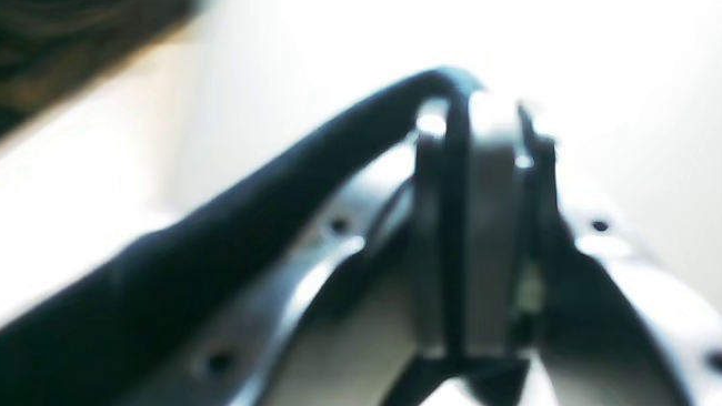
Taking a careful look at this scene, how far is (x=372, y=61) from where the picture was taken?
1.966ft

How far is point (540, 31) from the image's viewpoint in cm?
55.8

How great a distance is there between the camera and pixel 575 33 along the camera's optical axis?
1.811 ft

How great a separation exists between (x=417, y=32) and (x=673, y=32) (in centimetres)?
25.0

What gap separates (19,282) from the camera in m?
0.626

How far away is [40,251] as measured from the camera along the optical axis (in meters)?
0.667

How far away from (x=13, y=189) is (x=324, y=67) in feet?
1.237

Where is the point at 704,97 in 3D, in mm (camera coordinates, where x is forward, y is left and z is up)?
(557, -347, 107)

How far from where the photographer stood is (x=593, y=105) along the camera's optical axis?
22.84 inches

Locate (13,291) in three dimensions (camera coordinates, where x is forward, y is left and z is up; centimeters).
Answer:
(61.7, 30.9, -7.9)

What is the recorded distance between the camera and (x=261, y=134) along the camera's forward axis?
2.169ft

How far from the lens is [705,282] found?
66.7 cm

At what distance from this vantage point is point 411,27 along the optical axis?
57.8 cm

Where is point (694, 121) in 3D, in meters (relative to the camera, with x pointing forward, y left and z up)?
(0.571, -0.344, 0.084)
